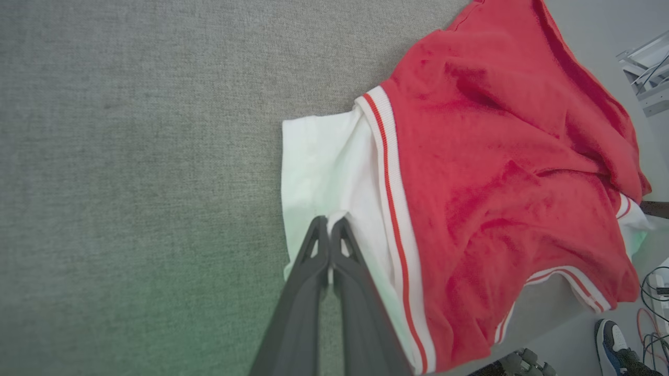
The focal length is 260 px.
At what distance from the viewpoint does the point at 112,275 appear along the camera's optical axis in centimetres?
10.3

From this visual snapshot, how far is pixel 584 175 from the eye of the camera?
22.0 centimetres

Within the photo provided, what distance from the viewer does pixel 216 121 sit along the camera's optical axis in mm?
126

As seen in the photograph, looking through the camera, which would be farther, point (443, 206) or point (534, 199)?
point (534, 199)

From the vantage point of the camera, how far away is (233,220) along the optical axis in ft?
0.40

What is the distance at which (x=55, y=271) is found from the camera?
9.6 centimetres

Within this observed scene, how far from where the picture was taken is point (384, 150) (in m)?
0.14

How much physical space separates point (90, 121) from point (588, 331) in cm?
120.5

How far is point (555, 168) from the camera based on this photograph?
20.4 cm

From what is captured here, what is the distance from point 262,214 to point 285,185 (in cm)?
1.9

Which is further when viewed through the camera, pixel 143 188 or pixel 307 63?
pixel 307 63

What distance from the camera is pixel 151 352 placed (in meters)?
0.11

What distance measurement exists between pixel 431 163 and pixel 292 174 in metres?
0.09

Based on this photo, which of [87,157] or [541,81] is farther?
[541,81]

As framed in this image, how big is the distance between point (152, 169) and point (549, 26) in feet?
1.23

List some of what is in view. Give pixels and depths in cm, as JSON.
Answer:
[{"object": "white sleeve", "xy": [319, 157], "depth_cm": 13.6}]

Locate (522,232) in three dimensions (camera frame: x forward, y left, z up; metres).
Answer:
(0.175, -0.131, -0.023)

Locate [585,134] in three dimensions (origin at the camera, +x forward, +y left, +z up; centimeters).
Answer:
(21.3, -21.7, 5.6)
